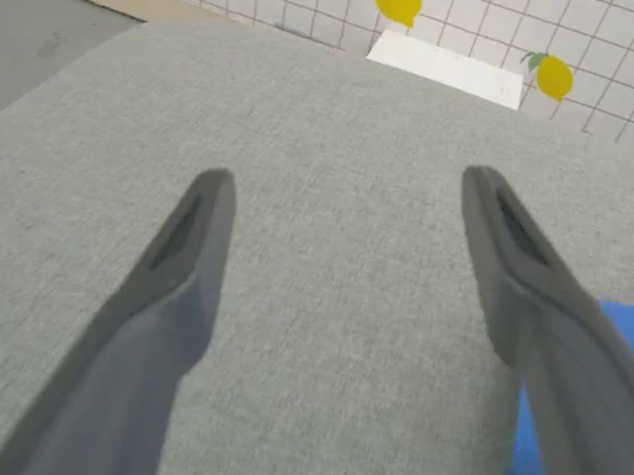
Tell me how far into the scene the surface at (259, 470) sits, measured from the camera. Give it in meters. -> Its depth is about 0.193 m.
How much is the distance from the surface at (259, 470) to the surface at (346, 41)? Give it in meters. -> Approximately 0.795 m.
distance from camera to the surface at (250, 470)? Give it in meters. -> 0.193 m.
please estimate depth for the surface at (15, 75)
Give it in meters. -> Roughly 0.864 m.
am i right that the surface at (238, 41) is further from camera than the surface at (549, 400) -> Yes.
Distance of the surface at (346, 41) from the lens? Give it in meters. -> 0.893 m or so.
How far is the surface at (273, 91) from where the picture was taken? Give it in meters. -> Somewhere near 0.341 m.
